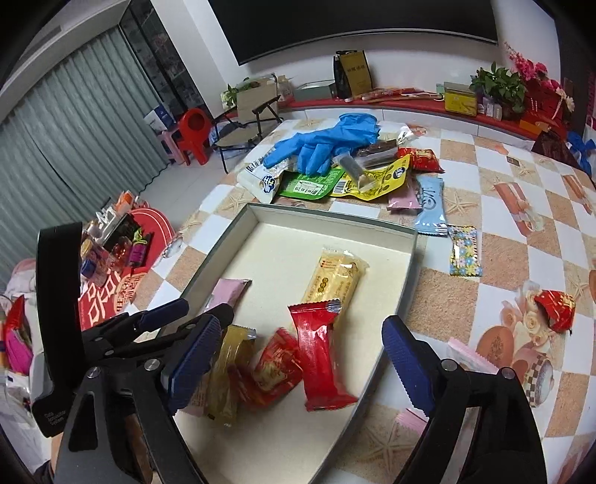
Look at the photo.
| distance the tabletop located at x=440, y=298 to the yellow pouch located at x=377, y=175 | 17.8 cm. |
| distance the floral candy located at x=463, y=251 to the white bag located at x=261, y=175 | 28.2 cm. |
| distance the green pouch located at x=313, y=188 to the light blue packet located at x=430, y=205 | 15.4 cm. |
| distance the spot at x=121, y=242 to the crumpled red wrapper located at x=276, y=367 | 73.8 cm. |
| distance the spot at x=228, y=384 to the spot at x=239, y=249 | 16.8 cm. |
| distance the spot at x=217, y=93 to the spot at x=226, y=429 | 245.8 cm. |
